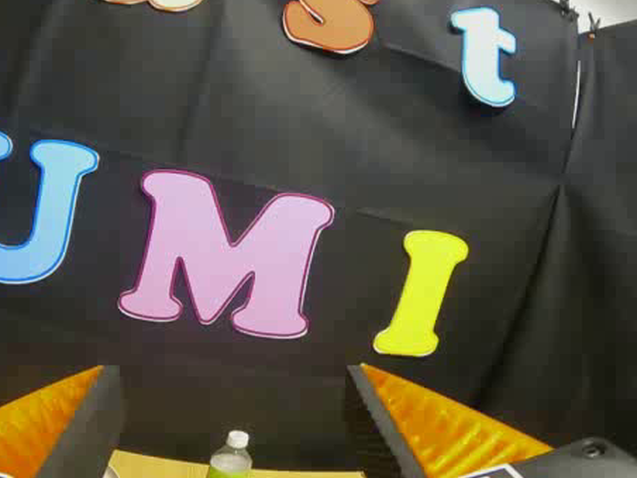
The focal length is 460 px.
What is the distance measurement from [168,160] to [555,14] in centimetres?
109.3

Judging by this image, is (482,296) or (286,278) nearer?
(286,278)

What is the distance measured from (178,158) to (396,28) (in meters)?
0.548

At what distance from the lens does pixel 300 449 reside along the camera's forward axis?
86.5 centimetres

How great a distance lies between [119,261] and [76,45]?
0.474 metres

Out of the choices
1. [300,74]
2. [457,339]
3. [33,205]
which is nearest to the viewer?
[33,205]

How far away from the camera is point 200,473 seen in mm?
733

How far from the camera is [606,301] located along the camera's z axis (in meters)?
0.867

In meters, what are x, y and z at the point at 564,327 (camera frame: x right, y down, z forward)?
(0.568, 0.243, 0.939)

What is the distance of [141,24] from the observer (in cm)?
73.3

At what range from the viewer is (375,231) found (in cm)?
87.1

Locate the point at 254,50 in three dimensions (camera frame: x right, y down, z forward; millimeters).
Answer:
(-112, -404, 792)

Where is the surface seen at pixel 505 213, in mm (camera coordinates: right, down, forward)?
(410, -54, 953)

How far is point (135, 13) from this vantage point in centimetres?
72.8

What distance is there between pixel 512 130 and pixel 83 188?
0.896 m

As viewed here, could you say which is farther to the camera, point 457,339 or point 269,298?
point 457,339

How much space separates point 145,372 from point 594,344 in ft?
3.035

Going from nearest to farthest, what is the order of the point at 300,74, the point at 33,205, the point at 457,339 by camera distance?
the point at 33,205 < the point at 300,74 < the point at 457,339

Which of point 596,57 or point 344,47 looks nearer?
point 344,47

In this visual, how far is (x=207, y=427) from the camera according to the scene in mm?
813

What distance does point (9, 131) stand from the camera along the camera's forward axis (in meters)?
0.683

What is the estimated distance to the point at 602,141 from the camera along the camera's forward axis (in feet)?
3.086

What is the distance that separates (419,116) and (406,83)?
8.0 cm
